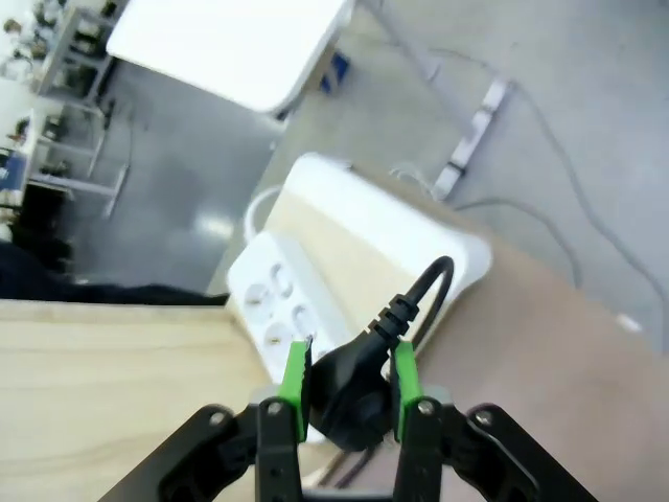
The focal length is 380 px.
What's the extra depth of the point at (199, 135) beyond the white power strip near (276, 299)? Tell me briefly. Answer: Close to 2034 mm.
What's the extra depth of the point at (150, 65) beyond the point at (93, 464)? Tell me briefly. Answer: Close to 606 mm.
What's the extra depth of the point at (532, 172) beyond the point at (28, 310)? Tell me briefly. Answer: Close to 880 mm.
What's the extra depth of the point at (235, 144) beyond the point at (322, 345)? Tell me briefly. Answer: Close to 1821 mm.
